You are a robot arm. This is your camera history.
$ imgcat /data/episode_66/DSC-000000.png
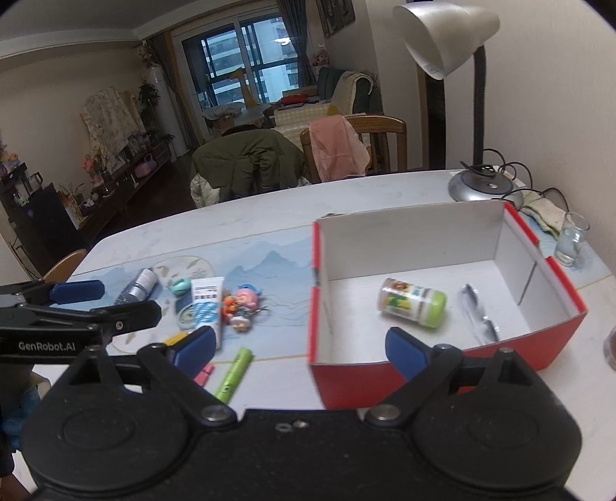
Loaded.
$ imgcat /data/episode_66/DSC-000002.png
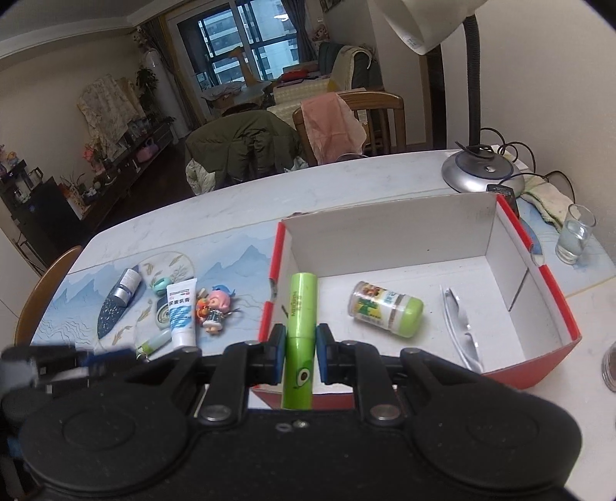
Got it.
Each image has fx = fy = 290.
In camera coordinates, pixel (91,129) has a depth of 2.44 m.
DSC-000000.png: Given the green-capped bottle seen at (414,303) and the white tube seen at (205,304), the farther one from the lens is the white tube.
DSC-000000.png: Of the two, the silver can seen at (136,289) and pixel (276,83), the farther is pixel (276,83).
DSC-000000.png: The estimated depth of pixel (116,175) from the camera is 2.83 m.
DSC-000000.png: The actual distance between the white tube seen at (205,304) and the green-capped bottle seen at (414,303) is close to 0.28 m.
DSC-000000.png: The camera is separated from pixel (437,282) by 0.38 m.
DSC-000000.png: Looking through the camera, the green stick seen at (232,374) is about 0.32 m away.
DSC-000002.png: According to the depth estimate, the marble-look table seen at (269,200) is 0.59 m from the camera.
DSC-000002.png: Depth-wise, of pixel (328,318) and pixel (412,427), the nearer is pixel (412,427).
